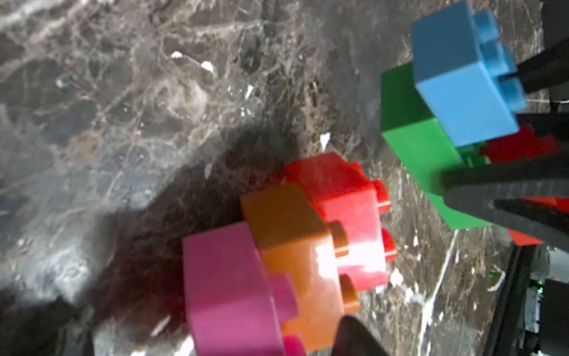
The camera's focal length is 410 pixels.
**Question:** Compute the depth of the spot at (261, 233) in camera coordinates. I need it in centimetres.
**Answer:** ~11.8 centimetres

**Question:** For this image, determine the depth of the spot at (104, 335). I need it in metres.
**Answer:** ~0.103 metres

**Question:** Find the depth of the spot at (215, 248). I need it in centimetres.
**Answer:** ~11.1 centimetres

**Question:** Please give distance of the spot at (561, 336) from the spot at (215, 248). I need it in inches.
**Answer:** ~17.0 inches

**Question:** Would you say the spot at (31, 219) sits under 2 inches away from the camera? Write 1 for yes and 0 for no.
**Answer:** 0

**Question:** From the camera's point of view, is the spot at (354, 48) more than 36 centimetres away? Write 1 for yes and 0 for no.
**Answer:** 0

